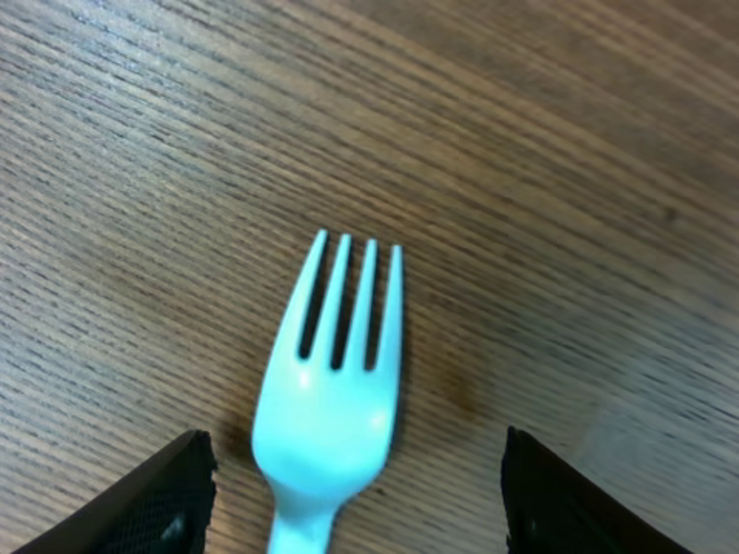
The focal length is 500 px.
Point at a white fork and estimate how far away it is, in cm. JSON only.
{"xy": [324, 417], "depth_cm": 9.4}
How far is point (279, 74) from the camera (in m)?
0.092
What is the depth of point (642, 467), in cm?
11.2
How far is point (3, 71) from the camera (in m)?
0.090
